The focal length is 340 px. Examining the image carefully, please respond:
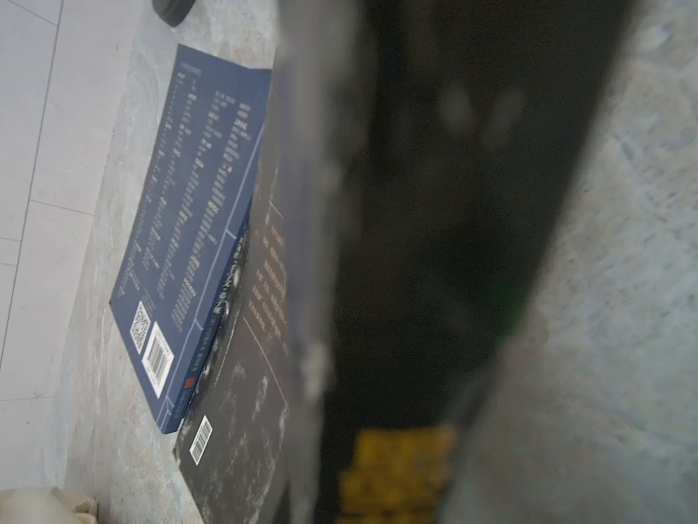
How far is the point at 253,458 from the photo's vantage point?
144 mm

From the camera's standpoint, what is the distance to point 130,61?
407 mm

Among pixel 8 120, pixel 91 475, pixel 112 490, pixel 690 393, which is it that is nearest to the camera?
pixel 690 393

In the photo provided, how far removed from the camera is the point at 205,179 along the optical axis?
183mm

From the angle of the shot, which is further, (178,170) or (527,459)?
(178,170)

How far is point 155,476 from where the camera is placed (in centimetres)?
24.0

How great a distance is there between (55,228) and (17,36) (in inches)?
8.68

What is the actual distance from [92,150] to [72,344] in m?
0.258

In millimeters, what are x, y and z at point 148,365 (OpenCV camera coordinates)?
(-122, 58, 199)

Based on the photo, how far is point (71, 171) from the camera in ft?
1.517

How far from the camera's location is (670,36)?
0.282 feet

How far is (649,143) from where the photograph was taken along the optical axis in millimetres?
85

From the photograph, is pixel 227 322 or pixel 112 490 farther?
pixel 112 490

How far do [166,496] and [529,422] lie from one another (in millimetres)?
250

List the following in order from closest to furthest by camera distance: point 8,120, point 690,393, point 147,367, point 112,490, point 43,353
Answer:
1. point 690,393
2. point 147,367
3. point 112,490
4. point 8,120
5. point 43,353

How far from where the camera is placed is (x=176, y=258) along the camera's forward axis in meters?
0.194

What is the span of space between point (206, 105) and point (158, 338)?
0.129 meters

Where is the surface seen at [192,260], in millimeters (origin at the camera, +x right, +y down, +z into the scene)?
(-86, -1, 182)

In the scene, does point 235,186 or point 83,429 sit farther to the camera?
point 83,429

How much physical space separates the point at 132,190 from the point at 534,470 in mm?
403

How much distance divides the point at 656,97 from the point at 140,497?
1.184 feet

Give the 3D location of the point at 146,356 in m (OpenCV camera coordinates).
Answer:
(-0.125, 0.054, 0.201)

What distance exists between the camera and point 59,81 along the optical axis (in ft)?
1.385
